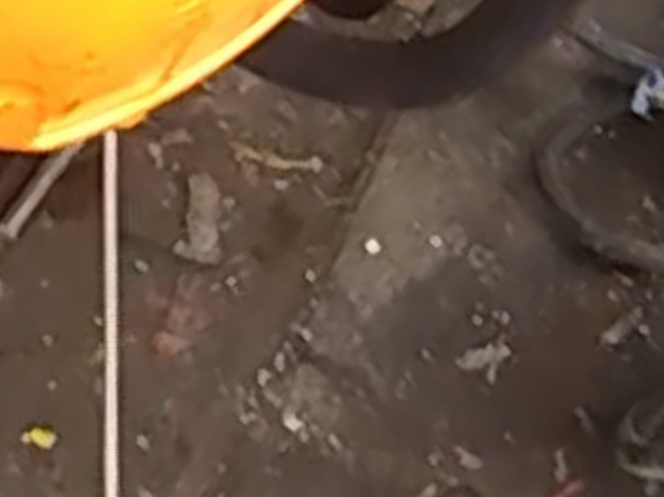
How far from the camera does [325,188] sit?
1.945ft

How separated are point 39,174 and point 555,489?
0.816ft

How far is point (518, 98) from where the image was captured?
0.625 meters

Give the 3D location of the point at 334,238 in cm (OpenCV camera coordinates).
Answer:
(0.1, -0.4, 57.7)

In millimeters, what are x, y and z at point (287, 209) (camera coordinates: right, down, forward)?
(-19, -17, 588)

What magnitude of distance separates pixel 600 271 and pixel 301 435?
14.1 cm

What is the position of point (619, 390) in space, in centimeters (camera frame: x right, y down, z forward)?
(11.2, 5.5, 53.9)

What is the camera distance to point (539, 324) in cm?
55.2

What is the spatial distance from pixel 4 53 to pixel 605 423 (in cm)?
30.4

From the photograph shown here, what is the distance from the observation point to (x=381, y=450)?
522 millimetres

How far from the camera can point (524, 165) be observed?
0.598 metres

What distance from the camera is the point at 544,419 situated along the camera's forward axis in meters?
0.531

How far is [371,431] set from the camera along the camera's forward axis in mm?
526

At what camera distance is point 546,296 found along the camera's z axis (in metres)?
0.560

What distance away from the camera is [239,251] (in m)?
0.571
